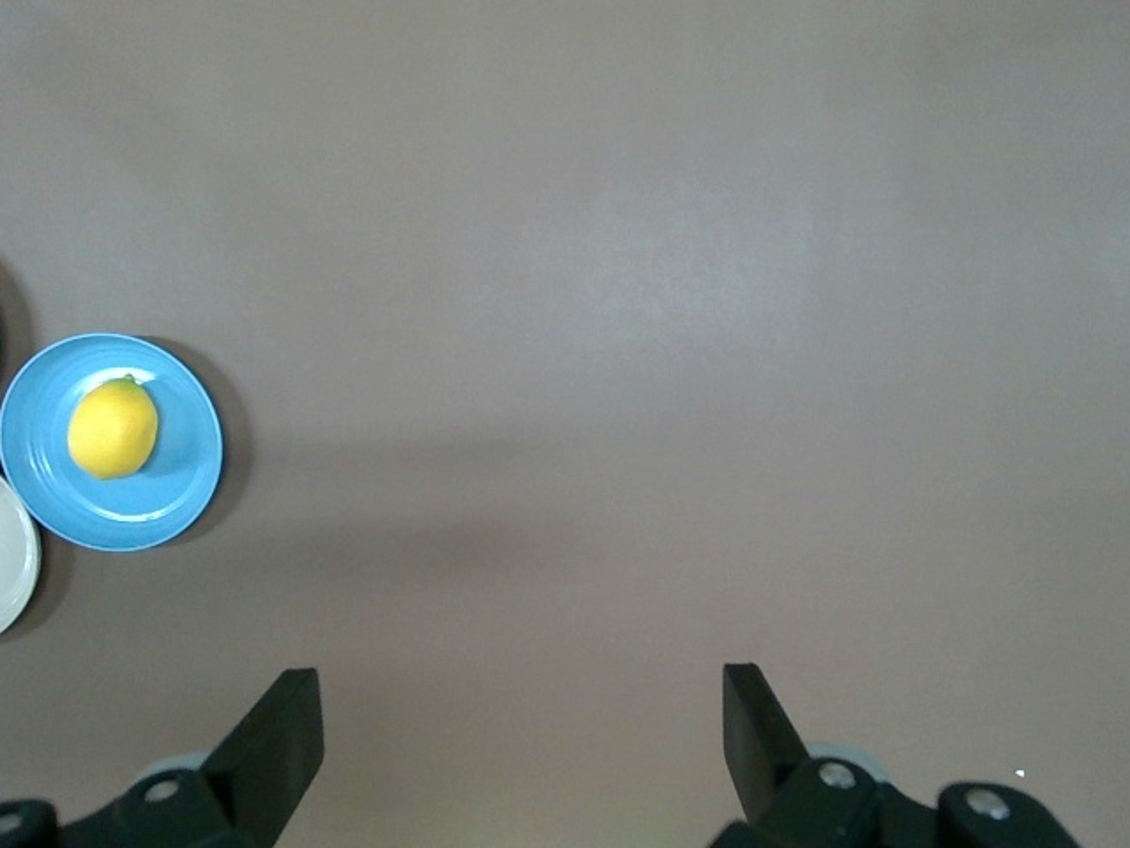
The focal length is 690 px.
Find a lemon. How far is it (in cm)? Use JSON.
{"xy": [112, 433], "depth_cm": 57.9}
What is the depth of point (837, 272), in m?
0.613
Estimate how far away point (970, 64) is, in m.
0.590
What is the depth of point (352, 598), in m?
0.652
